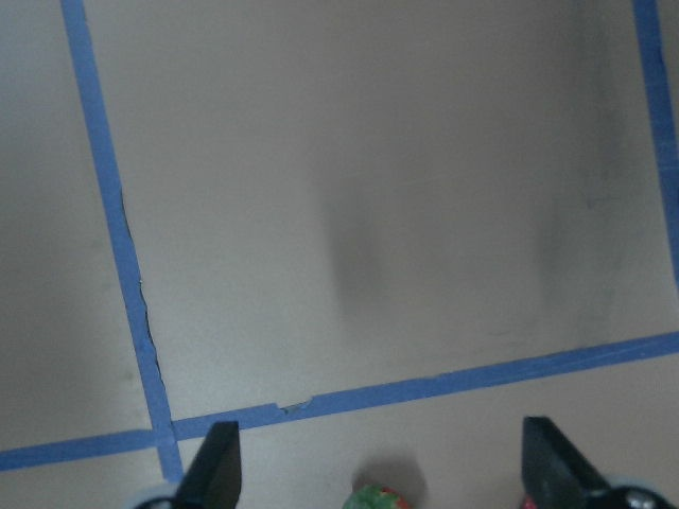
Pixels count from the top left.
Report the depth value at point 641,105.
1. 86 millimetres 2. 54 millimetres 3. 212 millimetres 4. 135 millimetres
3
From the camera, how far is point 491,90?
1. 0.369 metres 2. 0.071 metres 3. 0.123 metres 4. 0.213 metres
4
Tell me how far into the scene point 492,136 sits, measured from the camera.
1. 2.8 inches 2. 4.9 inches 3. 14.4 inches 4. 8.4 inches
4
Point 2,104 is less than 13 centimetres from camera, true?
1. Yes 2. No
2
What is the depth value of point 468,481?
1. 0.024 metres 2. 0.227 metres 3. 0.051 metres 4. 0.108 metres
2
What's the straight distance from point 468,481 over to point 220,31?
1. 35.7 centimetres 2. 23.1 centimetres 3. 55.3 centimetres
2
